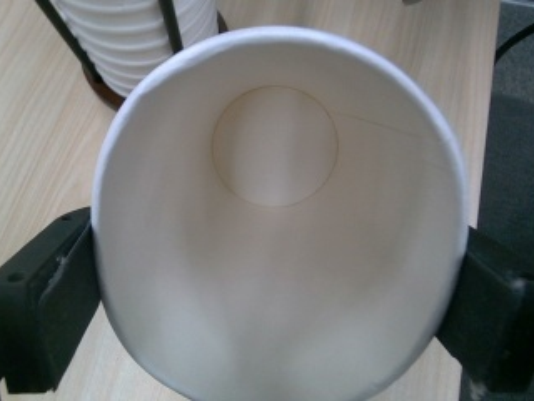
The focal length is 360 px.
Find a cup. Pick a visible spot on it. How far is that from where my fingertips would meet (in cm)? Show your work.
Where the fingertips would meet: pixel (246, 224), depth: about 11.4 cm
Cup: pixel (279, 218), depth: about 14.5 cm
Forward = object depth - fingertip depth = 14.5 - 11.4 = 3.1 cm
Right of the fingertips: about 1.6 cm
Down from the fingertips: about -0.1 cm
Distance = sqrt(forward^2 + right^2 + down^2) = sqrt(3.1^2 + 1.6^2 + (-0.1)^2) = 3.5 cm
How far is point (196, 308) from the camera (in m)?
0.10
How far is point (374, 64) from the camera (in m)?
0.07
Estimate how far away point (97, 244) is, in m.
0.08
